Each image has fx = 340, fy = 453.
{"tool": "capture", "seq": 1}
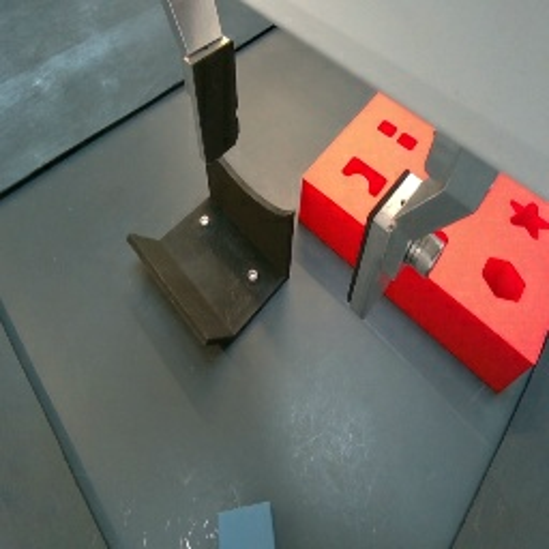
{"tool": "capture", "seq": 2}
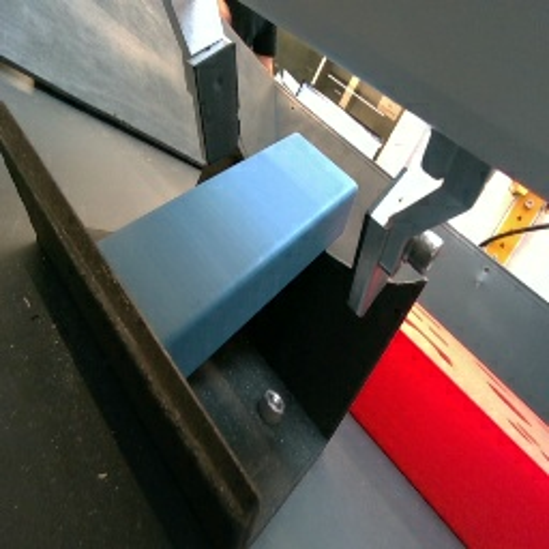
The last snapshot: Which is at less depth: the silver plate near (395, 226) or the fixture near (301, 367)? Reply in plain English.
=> It looks like the silver plate is nearer.
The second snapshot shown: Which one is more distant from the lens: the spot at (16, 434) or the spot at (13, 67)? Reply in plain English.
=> That would be the spot at (13, 67).
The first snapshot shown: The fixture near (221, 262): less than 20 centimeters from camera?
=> no
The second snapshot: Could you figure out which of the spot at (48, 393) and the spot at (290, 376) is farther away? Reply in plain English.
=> The farther one is the spot at (290, 376).
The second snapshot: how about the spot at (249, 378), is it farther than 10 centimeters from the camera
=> yes
